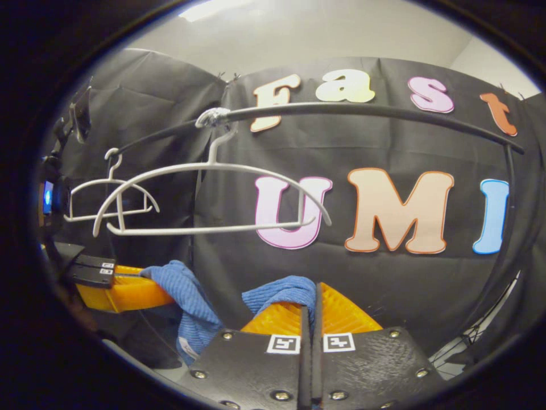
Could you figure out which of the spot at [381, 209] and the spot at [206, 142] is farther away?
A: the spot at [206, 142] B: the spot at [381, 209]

A

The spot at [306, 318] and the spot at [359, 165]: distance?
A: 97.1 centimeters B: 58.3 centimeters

B

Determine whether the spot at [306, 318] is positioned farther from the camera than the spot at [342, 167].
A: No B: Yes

A

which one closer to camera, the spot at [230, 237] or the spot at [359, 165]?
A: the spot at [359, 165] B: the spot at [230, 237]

A

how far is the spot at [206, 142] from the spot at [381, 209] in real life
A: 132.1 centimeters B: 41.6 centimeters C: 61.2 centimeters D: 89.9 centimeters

D

